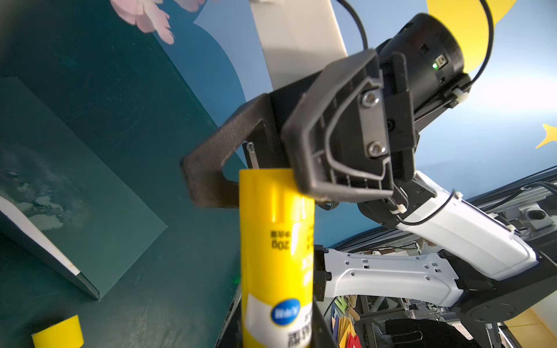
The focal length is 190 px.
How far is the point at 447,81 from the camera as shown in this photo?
151 mm

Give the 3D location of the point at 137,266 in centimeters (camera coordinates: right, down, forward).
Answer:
(-16.6, 9.1, 23.4)

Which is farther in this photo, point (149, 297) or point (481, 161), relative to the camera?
point (481, 161)

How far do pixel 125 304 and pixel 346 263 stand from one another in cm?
31.2

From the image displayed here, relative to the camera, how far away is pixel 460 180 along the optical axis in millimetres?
527

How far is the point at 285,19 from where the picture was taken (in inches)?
4.13

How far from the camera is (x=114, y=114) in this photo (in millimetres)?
283

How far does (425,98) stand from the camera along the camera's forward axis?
15.7 cm

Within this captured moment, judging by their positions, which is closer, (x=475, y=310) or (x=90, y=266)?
(x=90, y=266)

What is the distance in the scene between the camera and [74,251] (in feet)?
0.634

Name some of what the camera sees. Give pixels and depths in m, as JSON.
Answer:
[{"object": "dark green envelope", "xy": [75, 180], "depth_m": 0.215}]

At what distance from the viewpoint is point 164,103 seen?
14.71 inches

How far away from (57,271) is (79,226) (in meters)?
0.042

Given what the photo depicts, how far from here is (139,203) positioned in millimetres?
264

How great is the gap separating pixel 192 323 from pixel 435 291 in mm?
363

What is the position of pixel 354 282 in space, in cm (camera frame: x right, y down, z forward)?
(12.8, 14.7, 31.7)

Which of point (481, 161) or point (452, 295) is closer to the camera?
point (452, 295)

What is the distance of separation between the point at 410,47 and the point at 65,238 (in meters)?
0.347
